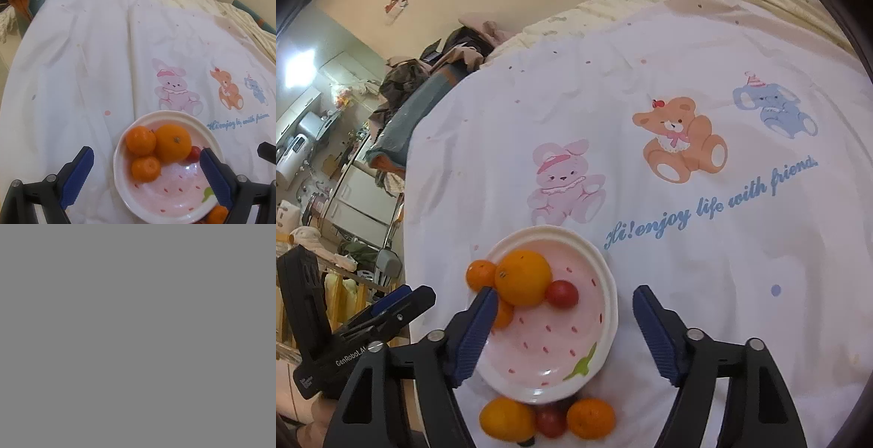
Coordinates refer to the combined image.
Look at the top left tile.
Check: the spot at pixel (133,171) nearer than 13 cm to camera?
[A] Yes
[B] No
B
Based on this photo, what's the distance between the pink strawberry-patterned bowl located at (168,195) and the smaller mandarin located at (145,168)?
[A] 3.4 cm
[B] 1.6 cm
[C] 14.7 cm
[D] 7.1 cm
D
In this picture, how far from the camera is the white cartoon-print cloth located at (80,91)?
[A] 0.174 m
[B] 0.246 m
B
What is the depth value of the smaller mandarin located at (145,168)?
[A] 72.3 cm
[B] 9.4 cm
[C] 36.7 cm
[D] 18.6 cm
D
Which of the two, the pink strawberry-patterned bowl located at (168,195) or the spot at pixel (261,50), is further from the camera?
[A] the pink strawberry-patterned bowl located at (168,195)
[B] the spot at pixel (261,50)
B
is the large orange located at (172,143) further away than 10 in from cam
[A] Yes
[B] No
B
